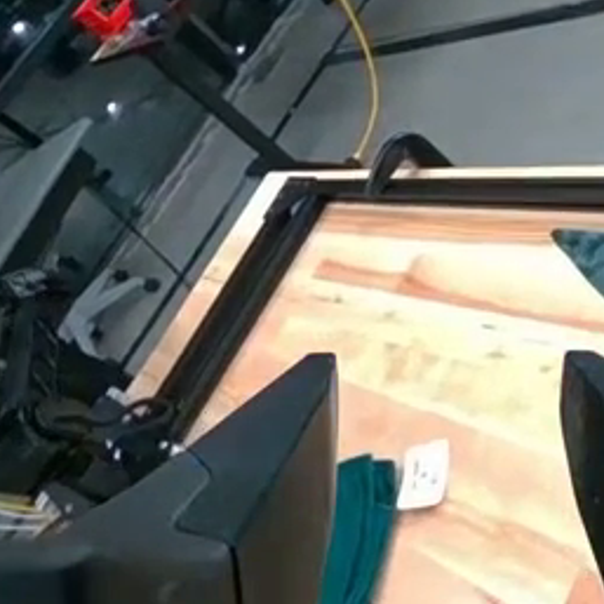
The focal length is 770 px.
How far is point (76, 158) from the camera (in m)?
1.30
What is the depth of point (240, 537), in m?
0.06
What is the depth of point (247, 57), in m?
4.32
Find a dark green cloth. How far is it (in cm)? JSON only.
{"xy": [365, 475], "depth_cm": 54.8}
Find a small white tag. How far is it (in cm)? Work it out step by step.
Position in the image: (428, 459)
Endpoints: (418, 509), (429, 442)
Apparent size = sqrt((429 - 418)^2 + (509 - 442)^2) = 68 px
Actual size: about 4.8 cm
Depth = focal length * actual size / apparent size = 770 * 4.8 / 68 = 54.4 cm
